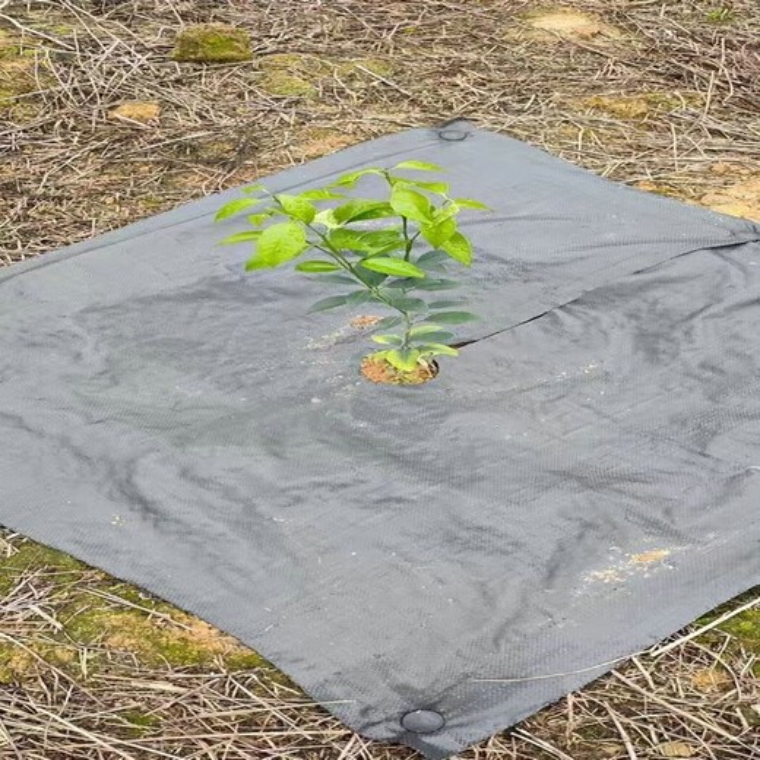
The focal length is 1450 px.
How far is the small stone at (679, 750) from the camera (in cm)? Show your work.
Opposite edges: (656, 749), (696, 749)
Real size ≈ 5.4 cm
Apparent size = 696 - 656 = 40 px
Depth = focal length * real size / apparent size = 1450 * 5.4 / 40 = 195.8 cm
